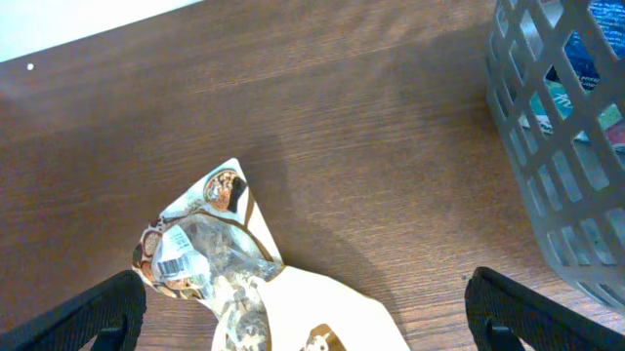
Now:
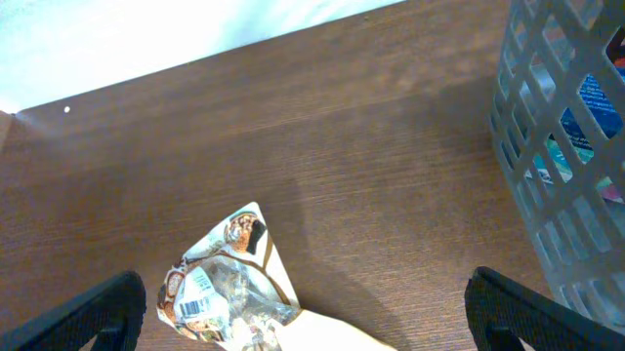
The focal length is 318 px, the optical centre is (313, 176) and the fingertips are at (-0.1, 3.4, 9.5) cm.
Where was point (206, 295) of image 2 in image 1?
[184, 253]
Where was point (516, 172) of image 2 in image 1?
[509, 118]
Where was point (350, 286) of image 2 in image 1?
[335, 242]
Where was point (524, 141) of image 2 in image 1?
[522, 82]
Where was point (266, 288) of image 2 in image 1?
[248, 246]
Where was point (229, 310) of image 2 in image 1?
[210, 268]
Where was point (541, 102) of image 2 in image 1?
[545, 32]
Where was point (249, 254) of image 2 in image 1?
[230, 213]
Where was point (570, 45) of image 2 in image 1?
out of view
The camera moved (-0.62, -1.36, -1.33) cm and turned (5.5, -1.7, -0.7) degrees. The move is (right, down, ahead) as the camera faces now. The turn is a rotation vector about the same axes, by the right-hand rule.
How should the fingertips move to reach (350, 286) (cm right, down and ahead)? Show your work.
Same point in image 1: (335, 242)
Lens distortion: small
Without the rotation = (335, 242) rotated by (-5.5, 1.7, 0.7) degrees = (344, 275)
Shift in y = 275 − 286 = -11 px
Pixels from centre = 275 − 176 = 99 px
Depth = (focal length × move down − pixels from centre × move ahead) / shift = (318 × (-1.36) − 99 × (-1.33)) / (-11) = (-432.48 − (-131.67)) / (-11) = -300.81 / (-11) = 27.3 cm
Right of the camera = (x − centre x) × depth / focal length = (350 − 313) × 27.3 / 318 = 3.2 cm
Down from the camera = (y − centre y) × depth / focal length = (286 − 176) × 27.3 / 318 = 9.4 cm
Offset = (right, down, depth) − fingertips = (3.2, 9.4, 27.3) − (-0.1, 3.4, 9.5) = (3.3, 6.0, 17.8) cm
Would closing now pinch that exact spot? no
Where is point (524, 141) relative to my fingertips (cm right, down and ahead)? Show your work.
Same point in image 1: (522, 82)
Lens distortion: small
Without the rotation = (522, 82) rotated by (-5.5, 1.7, 0.7) degrees = (532, 115)
Shift in y = 115 − 141 = -26 px
Pixels from centre = 115 − 176 = -61 px
Depth = (focal length × move down − pixels from centre × move ahead) / shift = (318 × (-1.36) − (-61) × (-1.33)) / (-26) = (-432.48 − 81.13) / (-26) = -513.61 / (-26) = 19.8 cm
Right of the camera ≈ 13.4 cm
Down from the camera ≈ -2.2 cm
Offset = (right, down, depth) − fingertips = (13.4, -2.2, 19.8) − (-0.1, 3.4, 9.5) = (13.5, -5.6, 10.3) cm
Would closing now pinch that exact spot? no
